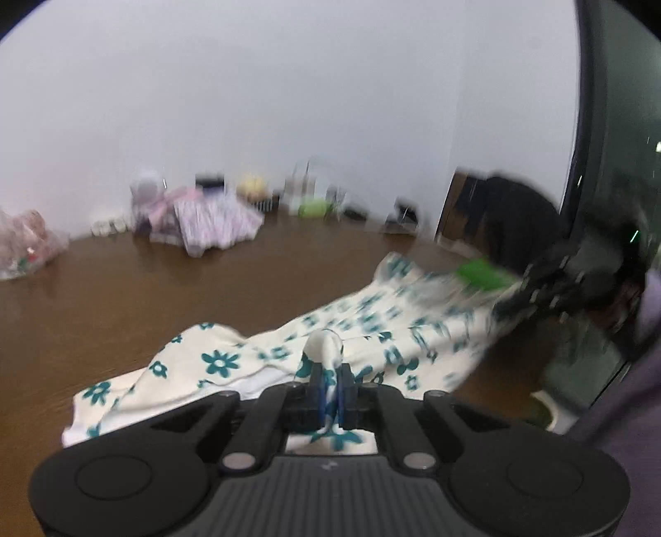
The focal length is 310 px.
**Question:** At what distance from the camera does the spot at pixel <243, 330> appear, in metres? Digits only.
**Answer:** 0.320

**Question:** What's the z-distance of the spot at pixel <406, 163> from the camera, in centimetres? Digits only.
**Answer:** 113.6

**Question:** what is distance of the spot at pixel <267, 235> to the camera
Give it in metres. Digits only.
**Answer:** 0.607

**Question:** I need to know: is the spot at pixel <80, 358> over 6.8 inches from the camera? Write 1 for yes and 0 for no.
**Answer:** 1

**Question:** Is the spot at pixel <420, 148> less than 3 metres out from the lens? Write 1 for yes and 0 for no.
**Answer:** 1

